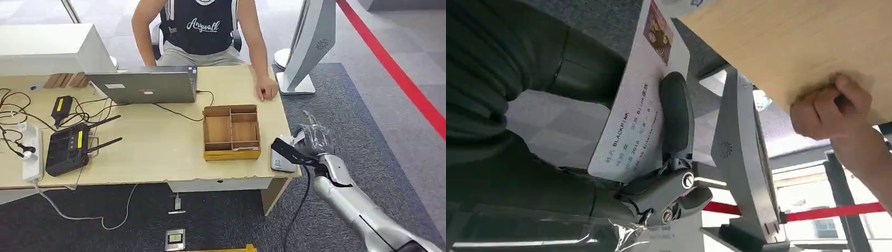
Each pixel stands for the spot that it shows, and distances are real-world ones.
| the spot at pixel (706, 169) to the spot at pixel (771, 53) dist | 322.0 cm |
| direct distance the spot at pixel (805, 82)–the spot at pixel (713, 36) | 16.8 cm |
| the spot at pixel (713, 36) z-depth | 24.2 cm |
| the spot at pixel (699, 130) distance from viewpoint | 239.8 cm |
